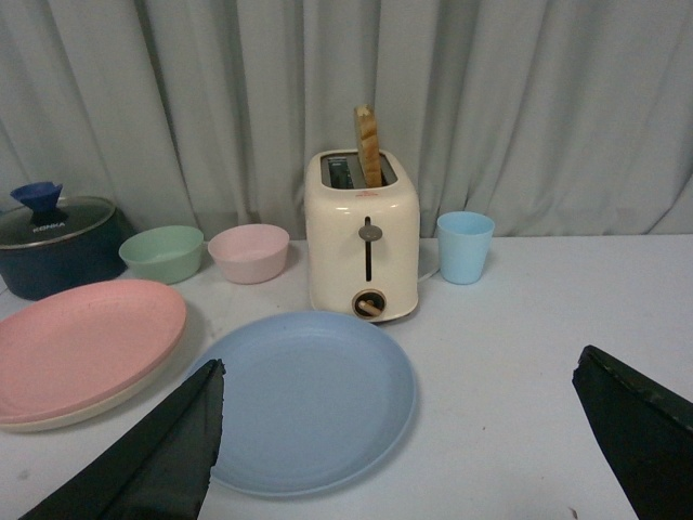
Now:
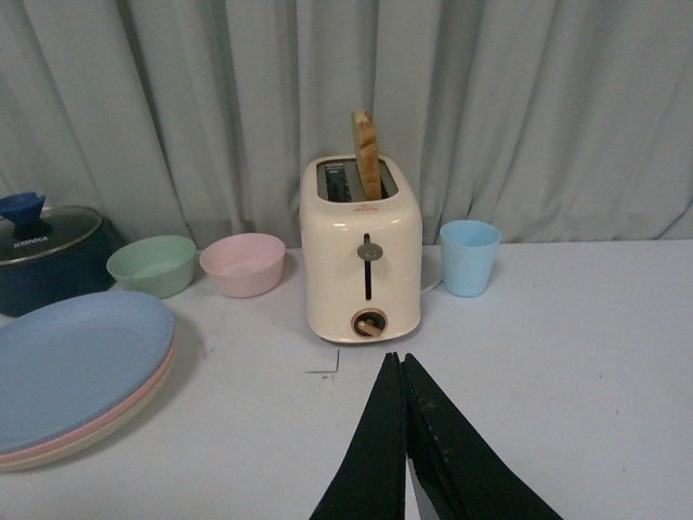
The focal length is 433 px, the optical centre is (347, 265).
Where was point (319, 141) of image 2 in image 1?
[323, 136]
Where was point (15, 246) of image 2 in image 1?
[34, 231]
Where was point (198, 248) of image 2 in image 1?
[206, 237]
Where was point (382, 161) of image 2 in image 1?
[383, 155]
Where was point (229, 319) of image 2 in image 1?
[235, 302]
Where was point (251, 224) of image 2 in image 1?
[257, 216]
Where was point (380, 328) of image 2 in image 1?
[380, 309]
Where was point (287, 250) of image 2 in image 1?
[291, 241]
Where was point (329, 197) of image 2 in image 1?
[332, 185]
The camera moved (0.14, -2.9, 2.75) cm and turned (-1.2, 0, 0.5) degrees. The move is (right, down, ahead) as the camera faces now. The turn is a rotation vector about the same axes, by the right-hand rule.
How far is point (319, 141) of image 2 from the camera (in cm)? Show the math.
Same point in image 1: (323, 136)
Lens distortion: small
Without the rotation = (323, 136) rotated by (1.2, 0, -0.5) degrees = (322, 126)
Shift in y = 126 − 141 = -15 px
Pixels from centre = 126 − 265 = -139 px
Depth = (focal length × move down − pixels from centre × move ahead) ÷ shift = (433 × (-2.9) − (-139) × 2.75) ÷ (-15) = (-1255.7 − (-382.25)) ÷ (-15) = -873.45 ÷ (-15) = 58.2 cm
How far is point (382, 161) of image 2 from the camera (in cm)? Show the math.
Same point in image 1: (383, 155)
Lens distortion: small
Without the rotation = (383, 155) rotated by (1.2, 0, -0.5) degrees = (382, 145)
Shift in y = 145 − 161 = -16 px
Pixels from centre = 145 − 265 = -120 px
Depth = (focal length × move down − pixels from centre × move ahead) ÷ shift = (433 × (-2.9) − (-120) × 2.75) ÷ (-16) = (-1255.7 − (-330)) ÷ (-16) = -925.7 ÷ (-16) = 57.9 cm
